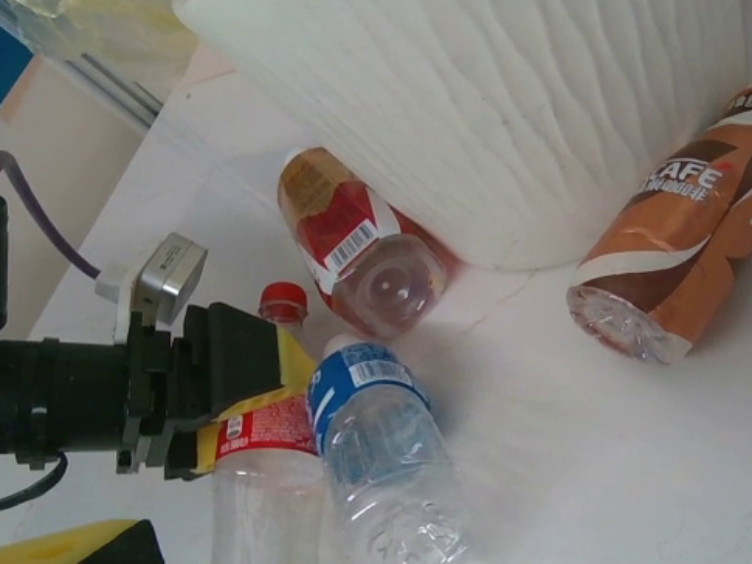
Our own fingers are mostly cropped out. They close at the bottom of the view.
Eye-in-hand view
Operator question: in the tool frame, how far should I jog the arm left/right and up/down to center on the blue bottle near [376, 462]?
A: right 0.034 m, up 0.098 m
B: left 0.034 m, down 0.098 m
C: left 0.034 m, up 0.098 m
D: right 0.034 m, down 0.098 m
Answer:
B
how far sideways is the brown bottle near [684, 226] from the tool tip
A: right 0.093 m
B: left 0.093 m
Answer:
A
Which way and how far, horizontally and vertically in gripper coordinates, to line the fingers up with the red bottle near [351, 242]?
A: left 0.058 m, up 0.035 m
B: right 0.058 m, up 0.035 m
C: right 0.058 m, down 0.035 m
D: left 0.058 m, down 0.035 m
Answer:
D
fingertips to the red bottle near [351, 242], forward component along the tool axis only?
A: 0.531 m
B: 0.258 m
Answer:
B
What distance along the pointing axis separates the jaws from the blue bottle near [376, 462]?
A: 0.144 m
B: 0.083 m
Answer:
A
